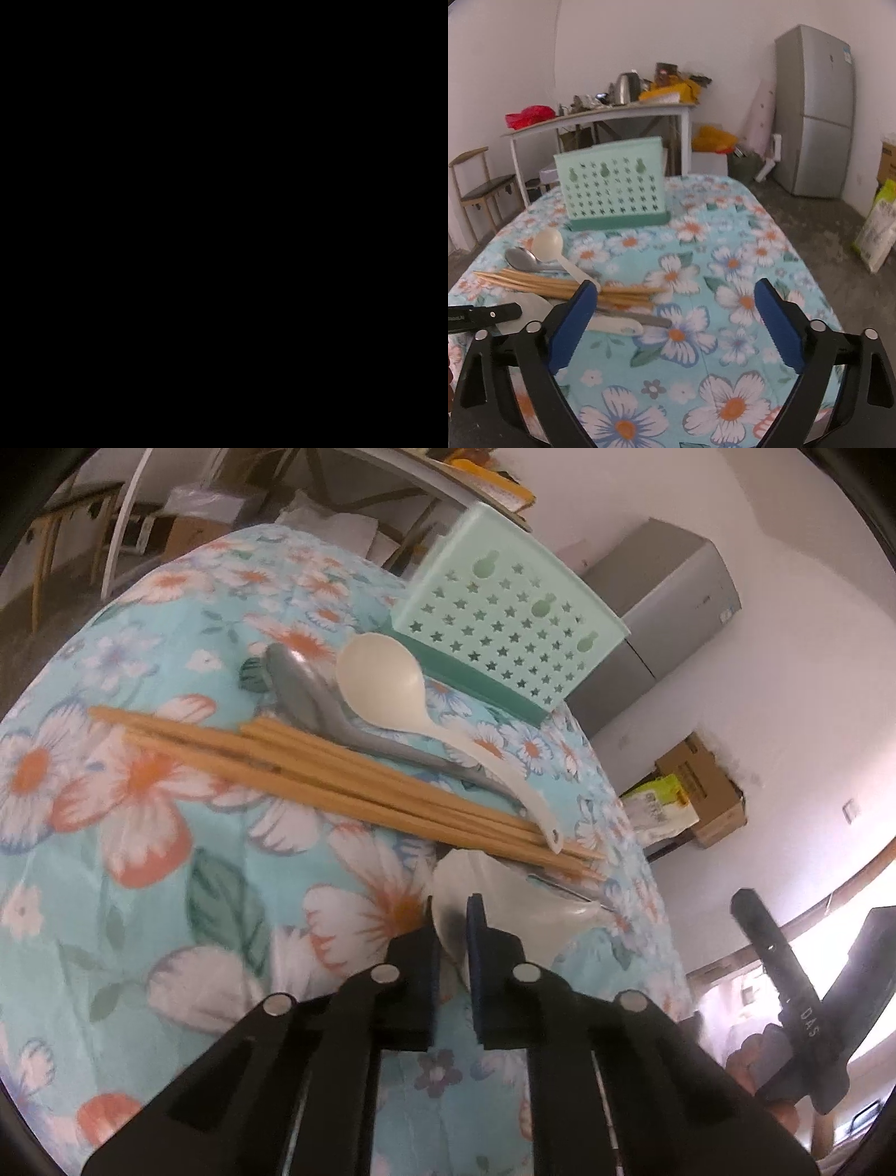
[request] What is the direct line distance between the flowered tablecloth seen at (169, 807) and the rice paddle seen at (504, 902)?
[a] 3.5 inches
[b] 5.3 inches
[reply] [b]
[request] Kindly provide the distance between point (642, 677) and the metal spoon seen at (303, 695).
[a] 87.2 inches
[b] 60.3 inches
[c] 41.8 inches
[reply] [a]
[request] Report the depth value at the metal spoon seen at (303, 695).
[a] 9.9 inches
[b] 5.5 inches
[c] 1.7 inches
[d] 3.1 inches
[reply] [b]
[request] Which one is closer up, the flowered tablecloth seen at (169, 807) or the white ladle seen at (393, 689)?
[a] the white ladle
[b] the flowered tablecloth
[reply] [b]
